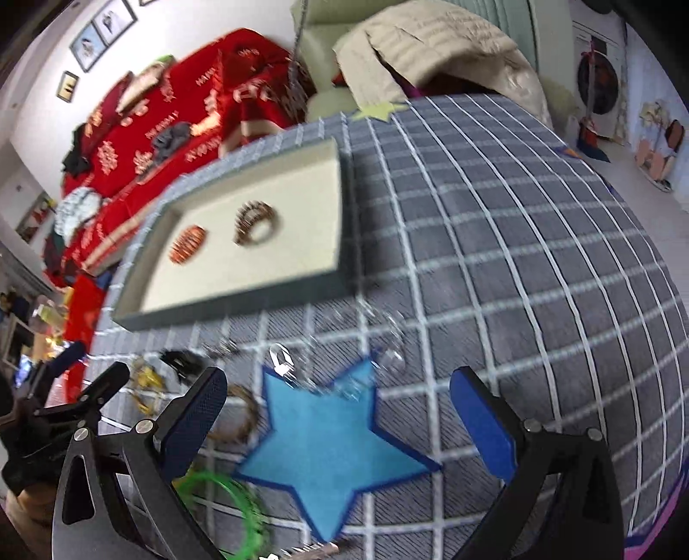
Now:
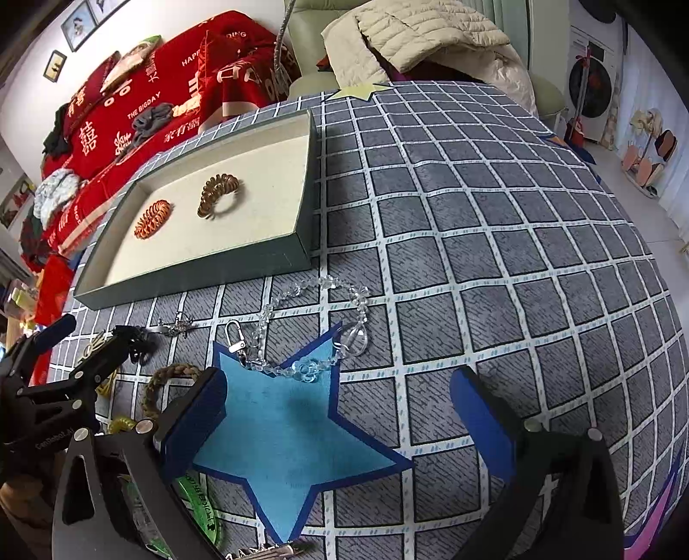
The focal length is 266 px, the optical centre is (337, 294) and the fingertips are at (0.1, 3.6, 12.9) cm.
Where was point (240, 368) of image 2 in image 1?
[287, 388]
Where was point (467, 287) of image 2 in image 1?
[489, 307]
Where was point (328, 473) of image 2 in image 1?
[367, 478]
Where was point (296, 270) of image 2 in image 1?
[334, 296]
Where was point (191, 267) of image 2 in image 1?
[236, 297]
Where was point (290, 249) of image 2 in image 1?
[329, 278]
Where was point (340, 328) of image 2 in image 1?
[377, 349]
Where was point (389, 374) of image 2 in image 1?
[422, 389]
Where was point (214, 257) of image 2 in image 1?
[259, 289]
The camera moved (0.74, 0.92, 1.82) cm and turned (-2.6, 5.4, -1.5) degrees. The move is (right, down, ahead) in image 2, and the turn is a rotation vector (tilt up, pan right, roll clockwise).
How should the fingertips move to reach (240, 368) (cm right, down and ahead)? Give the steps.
Same point in image 1: (287, 388)
Lens distortion: too large to triangulate
Estimated depth ≈ 15.0 cm
Right of the camera ≈ -5.9 cm
Down from the camera ≈ 4.5 cm
From the fingertips = (right, down, depth) − fingertips = (-5.9, 4.5, 15.0) − (0.1, 3.6, 12.9) = (-6.0, 0.9, 2.1) cm
Between the fingers? no
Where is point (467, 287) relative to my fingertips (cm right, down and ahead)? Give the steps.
Same point in image 1: (489, 307)
Lens distortion: too large to triangulate
Estimated depth ≈ 14.5 cm
Right of the camera ≈ 7.8 cm
Down from the camera ≈ -0.4 cm
From the fingertips = (right, down, depth) − fingertips = (7.8, -0.4, 14.5) − (0.1, 3.6, 12.9) = (7.7, -4.0, 1.6) cm
Between the fingers? no
